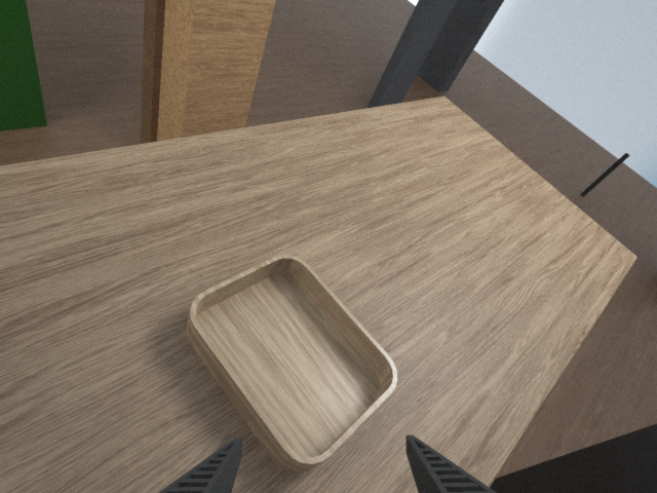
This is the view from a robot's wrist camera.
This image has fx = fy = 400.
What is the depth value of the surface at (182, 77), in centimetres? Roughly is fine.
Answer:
Its depth is about 135 centimetres.
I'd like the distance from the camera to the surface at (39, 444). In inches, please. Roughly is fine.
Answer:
About 11 inches.
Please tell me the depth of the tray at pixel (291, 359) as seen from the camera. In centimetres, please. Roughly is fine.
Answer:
I'd say 39 centimetres.
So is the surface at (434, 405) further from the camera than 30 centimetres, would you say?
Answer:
yes
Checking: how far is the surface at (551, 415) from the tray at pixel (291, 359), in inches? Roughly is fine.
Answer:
Estimated: 63 inches.
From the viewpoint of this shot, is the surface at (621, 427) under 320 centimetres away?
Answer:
yes
